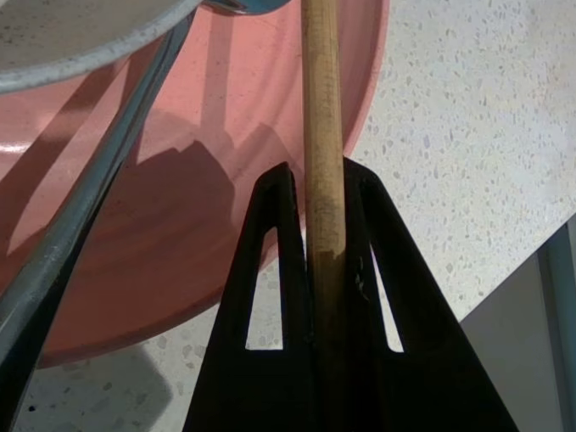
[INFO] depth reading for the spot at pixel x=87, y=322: 11.0cm
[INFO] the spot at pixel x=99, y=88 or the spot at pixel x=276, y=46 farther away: the spot at pixel x=276, y=46
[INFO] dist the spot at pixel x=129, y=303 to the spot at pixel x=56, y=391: 3.4cm
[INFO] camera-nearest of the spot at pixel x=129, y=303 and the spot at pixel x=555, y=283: the spot at pixel x=129, y=303
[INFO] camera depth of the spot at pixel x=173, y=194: 14.2cm
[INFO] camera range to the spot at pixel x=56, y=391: 13.0cm
